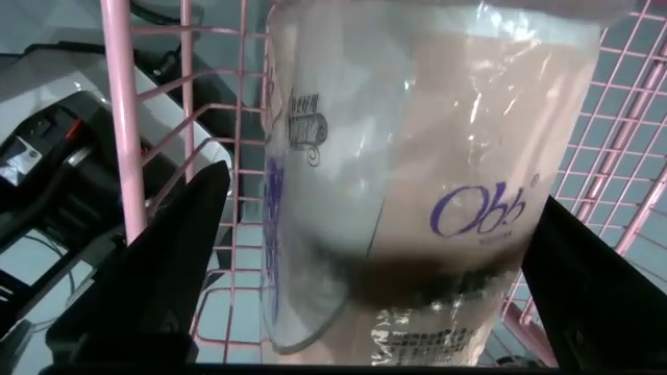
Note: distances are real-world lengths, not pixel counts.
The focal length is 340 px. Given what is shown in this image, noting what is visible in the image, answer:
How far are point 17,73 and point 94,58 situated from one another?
4.77 inches

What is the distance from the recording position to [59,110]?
58.0 cm

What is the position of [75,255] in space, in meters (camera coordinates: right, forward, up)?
(-0.432, 0.572, -0.111)

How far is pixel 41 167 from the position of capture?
0.626 m

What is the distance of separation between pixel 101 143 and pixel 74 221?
0.487ft

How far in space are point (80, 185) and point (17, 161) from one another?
119mm

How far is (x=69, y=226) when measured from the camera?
60.3 centimetres

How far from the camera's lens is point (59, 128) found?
1.947 feet

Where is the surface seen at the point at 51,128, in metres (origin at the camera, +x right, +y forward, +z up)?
(-0.490, 0.593, 0.107)

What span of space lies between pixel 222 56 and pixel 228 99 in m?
0.090

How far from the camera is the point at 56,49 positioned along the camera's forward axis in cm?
52.4

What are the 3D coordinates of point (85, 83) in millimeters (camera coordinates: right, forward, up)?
(-387, 533, 166)

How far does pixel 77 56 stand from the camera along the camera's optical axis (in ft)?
1.711

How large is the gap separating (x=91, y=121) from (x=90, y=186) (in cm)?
13.4

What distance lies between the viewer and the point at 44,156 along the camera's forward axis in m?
0.618

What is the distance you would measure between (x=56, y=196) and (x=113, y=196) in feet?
0.277

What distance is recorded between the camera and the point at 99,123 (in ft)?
1.882

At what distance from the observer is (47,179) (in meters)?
0.635
